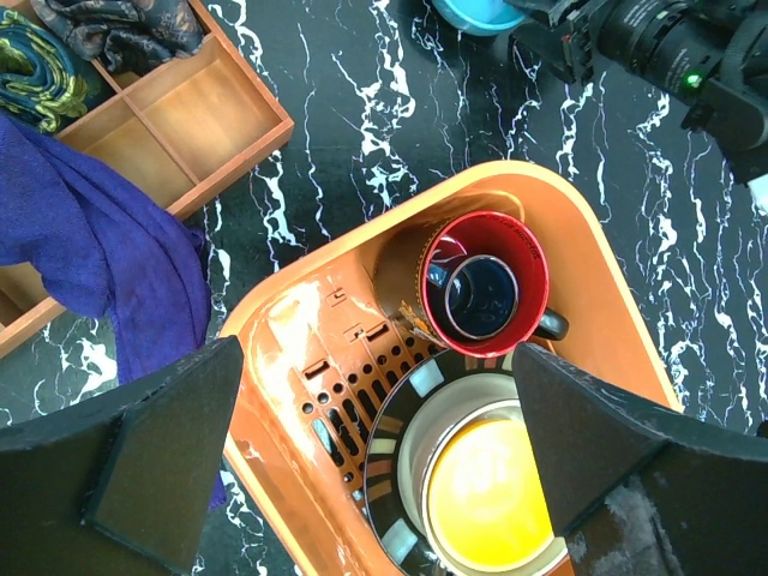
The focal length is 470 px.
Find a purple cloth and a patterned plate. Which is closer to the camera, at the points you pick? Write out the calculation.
Purple cloth: pixel (111, 255), depth ≈ 32.4 cm
Patterned plate: pixel (406, 546), depth ≈ 38.6 cm
Comparison: 32.4 < 38.6
Closer to the camera: purple cloth
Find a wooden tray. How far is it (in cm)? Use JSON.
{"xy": [183, 129], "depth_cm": 39.2}
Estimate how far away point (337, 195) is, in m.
0.44
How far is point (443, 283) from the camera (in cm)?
34.5
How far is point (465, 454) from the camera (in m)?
0.34
